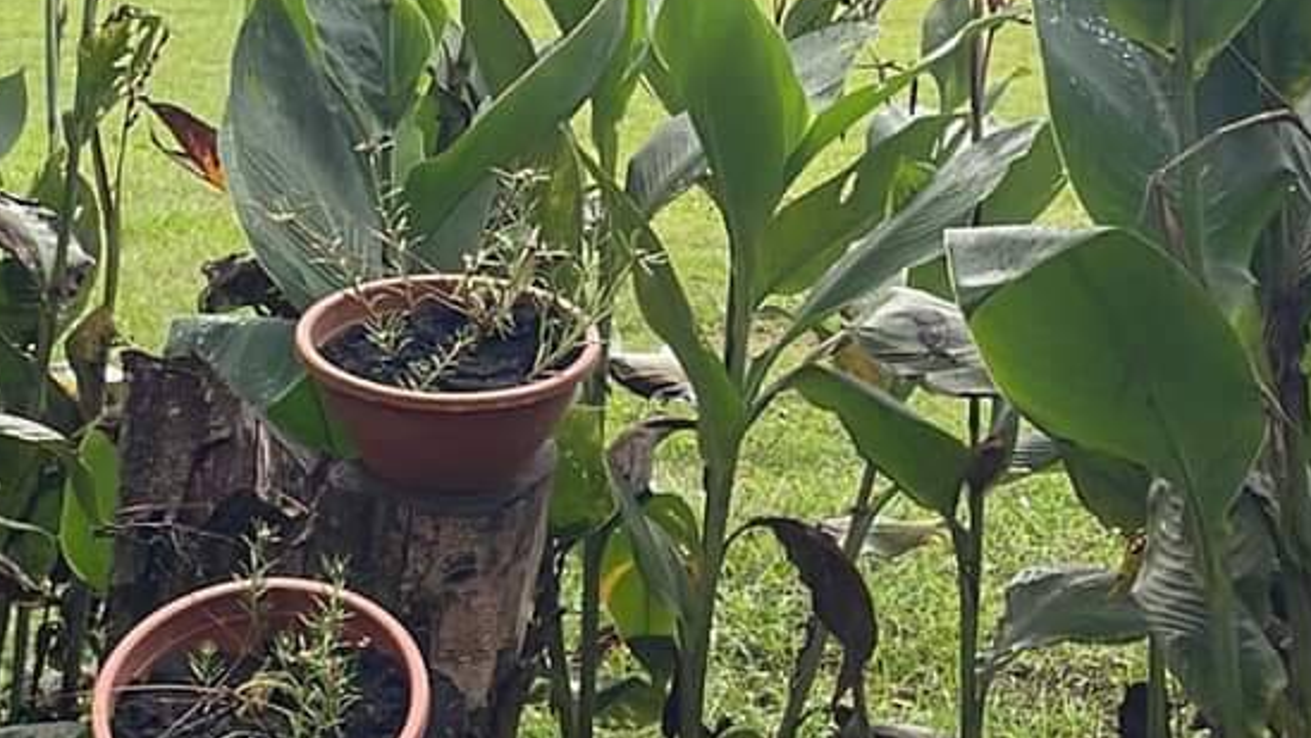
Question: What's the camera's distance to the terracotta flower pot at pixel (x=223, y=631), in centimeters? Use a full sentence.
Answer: The estimated depth of the terracotta flower pot at pixel (x=223, y=631) from the camera is 295.4 cm.

